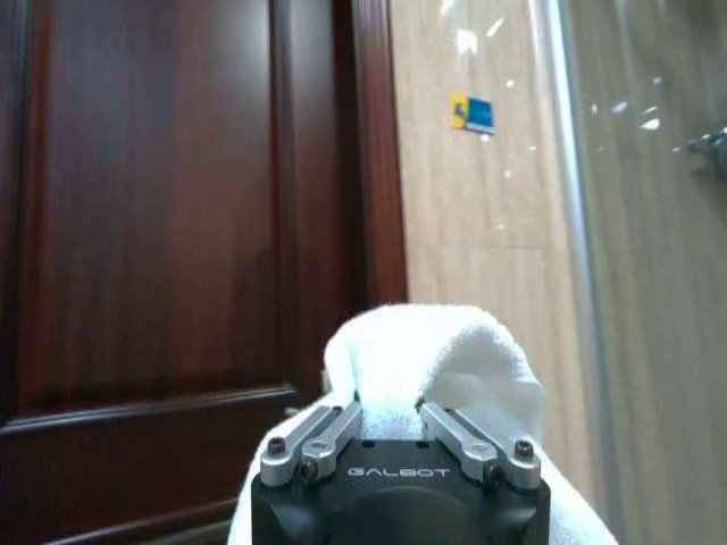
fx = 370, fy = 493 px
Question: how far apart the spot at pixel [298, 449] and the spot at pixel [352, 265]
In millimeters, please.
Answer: 624 mm

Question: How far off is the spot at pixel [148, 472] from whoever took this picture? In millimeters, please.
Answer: 611 mm

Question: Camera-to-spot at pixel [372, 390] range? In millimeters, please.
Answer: 196 mm

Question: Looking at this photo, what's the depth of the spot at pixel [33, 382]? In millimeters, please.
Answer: 562 mm

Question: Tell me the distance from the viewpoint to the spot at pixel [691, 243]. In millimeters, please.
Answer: 1124 mm

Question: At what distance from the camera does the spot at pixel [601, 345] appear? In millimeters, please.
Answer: 866 mm

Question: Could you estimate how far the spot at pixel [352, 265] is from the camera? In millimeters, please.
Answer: 762 mm

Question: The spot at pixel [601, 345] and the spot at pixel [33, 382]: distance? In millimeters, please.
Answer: 1110 mm

